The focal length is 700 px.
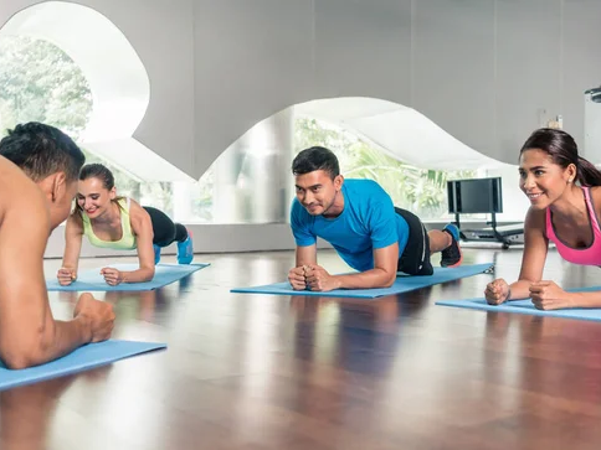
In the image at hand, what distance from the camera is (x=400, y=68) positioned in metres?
7.82

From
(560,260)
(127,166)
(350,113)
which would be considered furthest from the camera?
(350,113)

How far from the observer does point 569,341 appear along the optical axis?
187 cm

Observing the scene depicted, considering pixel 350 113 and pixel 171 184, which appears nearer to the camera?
pixel 171 184

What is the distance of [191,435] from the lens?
106 centimetres

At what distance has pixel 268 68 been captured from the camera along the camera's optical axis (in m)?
6.80

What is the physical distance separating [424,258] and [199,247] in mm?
3436

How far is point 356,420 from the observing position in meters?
1.13

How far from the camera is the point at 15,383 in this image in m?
1.37

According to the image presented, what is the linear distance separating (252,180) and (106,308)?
515 centimetres

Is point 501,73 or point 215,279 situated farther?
point 501,73

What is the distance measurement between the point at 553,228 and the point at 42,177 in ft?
5.91

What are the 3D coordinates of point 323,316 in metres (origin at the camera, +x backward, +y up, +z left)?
(-2.36, -0.31, -0.08)

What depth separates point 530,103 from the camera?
29.8 ft

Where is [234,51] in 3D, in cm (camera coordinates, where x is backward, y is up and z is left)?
(-659, 164, 63)

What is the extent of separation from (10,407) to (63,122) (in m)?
5.46

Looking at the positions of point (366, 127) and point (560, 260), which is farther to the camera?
point (366, 127)

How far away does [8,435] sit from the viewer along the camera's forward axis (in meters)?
1.06

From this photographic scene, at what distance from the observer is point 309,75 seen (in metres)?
7.09

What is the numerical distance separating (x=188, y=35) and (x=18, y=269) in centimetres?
529

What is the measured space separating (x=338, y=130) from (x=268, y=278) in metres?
4.80

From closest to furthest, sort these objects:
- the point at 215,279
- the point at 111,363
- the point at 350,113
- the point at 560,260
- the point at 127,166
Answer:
the point at 111,363
the point at 215,279
the point at 560,260
the point at 127,166
the point at 350,113

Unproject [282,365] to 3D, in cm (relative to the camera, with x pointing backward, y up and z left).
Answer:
(-158, -32, 4)
